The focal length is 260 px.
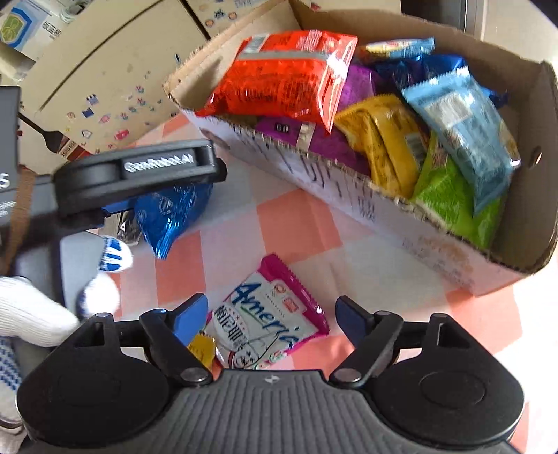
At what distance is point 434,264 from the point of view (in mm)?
135

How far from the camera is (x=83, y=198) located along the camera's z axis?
8.6cm

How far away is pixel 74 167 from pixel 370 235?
0.175 meters

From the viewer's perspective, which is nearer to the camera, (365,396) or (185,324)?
(365,396)

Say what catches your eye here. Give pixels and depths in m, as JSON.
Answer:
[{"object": "checked tablecloth", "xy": [314, 223], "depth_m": 0.187}, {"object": "cardboard box", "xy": [453, 251], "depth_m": 0.103}, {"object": "pink-edged wafer packet", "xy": [265, 314], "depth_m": 0.156}]

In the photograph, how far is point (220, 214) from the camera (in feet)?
0.721

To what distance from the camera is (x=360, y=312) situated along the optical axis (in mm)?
99

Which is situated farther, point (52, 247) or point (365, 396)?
point (52, 247)

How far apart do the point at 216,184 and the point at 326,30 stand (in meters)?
0.223

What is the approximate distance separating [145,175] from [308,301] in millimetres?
116

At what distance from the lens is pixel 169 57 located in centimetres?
24.6

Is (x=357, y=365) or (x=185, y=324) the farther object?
(x=185, y=324)

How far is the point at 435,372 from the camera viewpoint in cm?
5.0

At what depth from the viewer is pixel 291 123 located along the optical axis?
0.566ft

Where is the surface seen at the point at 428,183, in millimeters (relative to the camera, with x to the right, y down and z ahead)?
(89, -31, 125)

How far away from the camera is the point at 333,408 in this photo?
0.148ft

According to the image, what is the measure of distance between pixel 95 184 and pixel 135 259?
17.2cm

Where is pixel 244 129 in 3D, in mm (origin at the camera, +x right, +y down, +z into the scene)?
(-18, -70, 157)
